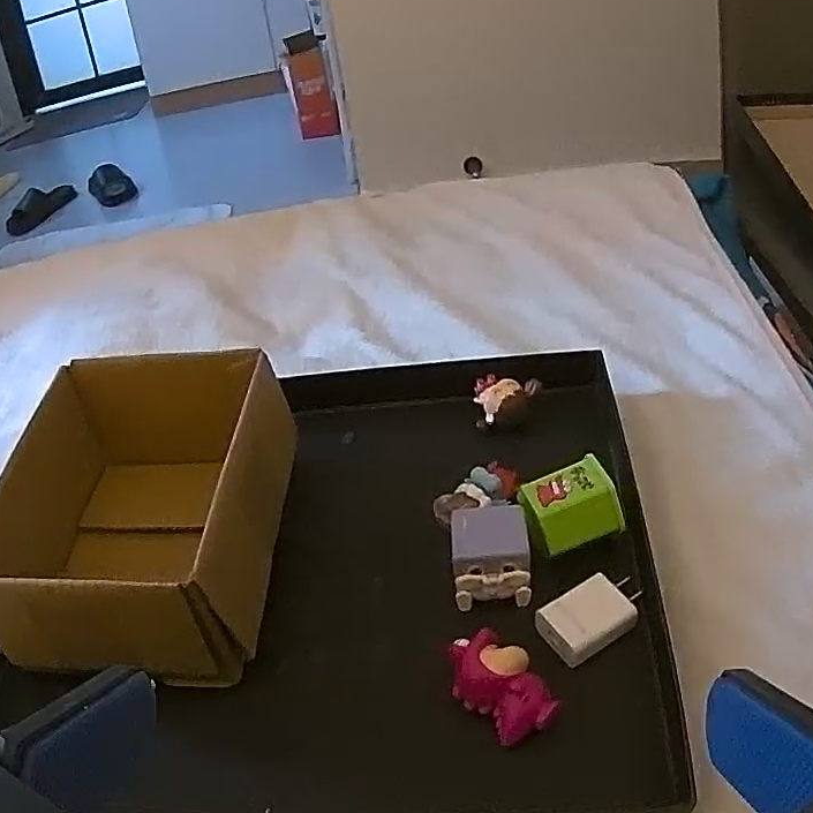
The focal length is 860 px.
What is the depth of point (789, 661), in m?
0.45
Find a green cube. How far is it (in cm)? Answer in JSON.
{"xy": [572, 503], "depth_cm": 50.3}
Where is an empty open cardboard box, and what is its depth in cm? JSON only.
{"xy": [134, 543], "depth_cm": 56.8}
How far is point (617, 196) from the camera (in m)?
0.89
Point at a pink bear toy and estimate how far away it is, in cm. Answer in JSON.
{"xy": [503, 687], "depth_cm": 44.3}
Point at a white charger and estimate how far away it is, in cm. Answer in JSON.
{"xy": [586, 620], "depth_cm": 47.6}
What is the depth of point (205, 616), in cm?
43.3
